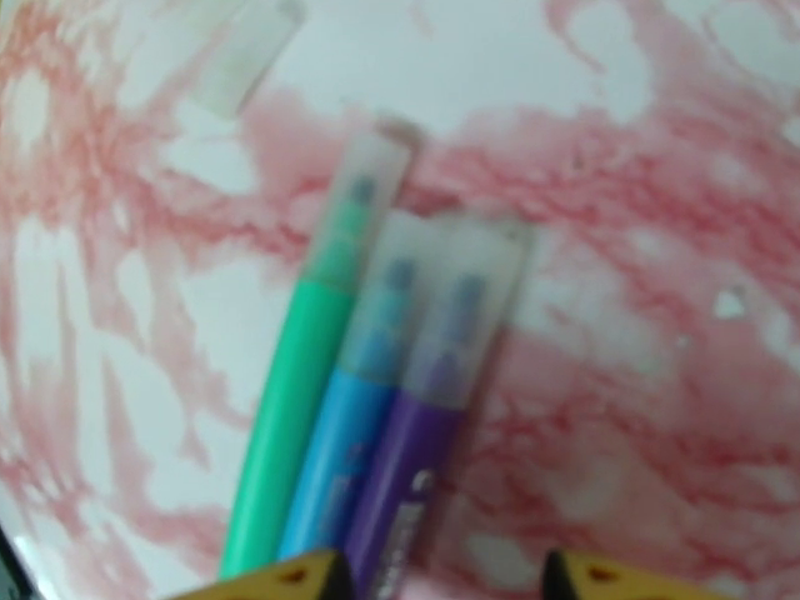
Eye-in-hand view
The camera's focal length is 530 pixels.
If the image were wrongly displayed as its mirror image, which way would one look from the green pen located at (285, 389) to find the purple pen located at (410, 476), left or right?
left
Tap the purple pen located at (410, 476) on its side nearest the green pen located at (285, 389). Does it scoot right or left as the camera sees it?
right
